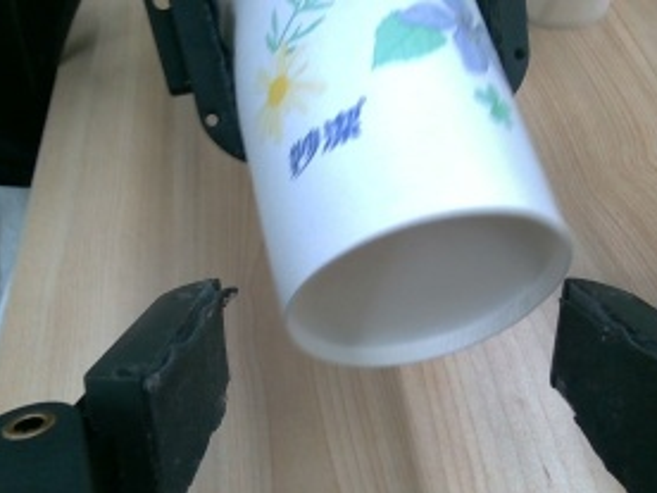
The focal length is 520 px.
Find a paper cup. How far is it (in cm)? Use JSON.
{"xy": [422, 206], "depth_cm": 8.6}
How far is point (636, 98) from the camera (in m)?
0.260
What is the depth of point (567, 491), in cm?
16.8
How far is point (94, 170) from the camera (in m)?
0.283
